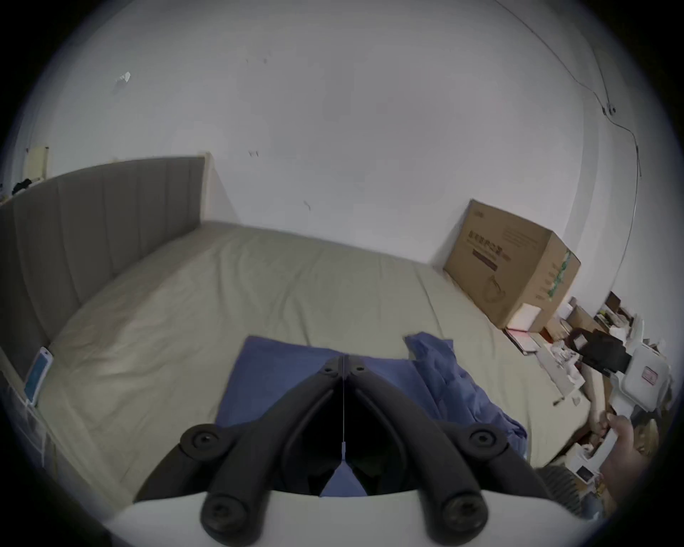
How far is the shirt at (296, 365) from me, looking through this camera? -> 0.367 meters, roughly.
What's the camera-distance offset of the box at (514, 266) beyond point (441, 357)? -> Depth difference is 0.265 meters.
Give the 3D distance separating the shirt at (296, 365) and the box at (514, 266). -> Roughly 0.953 meters in a straight line.
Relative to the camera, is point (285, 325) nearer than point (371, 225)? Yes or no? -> Yes.
